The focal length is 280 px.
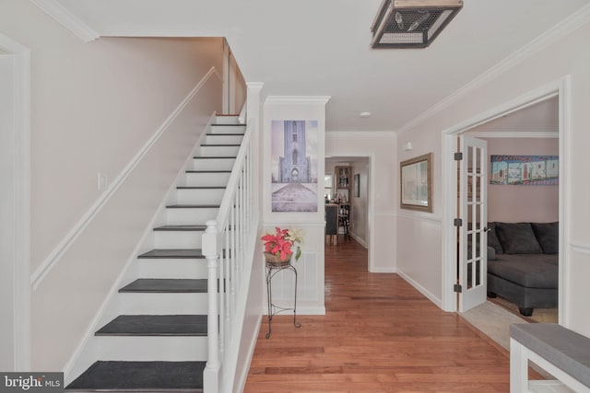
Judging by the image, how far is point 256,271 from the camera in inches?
102

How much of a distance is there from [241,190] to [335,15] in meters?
1.26

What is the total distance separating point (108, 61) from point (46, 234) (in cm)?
119

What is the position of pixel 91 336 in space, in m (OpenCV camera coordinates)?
(-1.21, 0.84, 1.67)

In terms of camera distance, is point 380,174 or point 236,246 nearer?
point 236,246

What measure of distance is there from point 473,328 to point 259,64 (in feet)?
10.3

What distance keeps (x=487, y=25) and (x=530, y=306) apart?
2893mm

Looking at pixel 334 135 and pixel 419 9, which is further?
pixel 334 135

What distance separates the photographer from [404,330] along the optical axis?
2.68 metres

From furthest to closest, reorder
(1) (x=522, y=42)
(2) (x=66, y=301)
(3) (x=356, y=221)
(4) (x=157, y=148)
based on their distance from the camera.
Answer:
1. (3) (x=356, y=221)
2. (4) (x=157, y=148)
3. (1) (x=522, y=42)
4. (2) (x=66, y=301)

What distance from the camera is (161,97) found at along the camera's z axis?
2600 millimetres

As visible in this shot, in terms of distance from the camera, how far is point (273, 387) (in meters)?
1.91

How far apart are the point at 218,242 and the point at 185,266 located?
0.95 meters

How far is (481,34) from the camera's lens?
1772 millimetres

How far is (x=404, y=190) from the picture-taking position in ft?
14.3

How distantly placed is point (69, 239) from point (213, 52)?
3.47 metres

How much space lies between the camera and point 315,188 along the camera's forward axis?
121 inches

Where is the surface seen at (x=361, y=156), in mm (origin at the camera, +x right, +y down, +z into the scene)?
(1114, -676, 4652)

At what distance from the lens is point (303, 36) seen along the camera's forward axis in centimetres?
178

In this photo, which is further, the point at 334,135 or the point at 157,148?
the point at 334,135

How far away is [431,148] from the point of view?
11.3 feet

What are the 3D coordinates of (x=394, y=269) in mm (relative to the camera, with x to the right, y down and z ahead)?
(1664, 1223, 4688)

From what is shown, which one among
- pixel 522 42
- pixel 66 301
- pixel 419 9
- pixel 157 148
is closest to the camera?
pixel 419 9
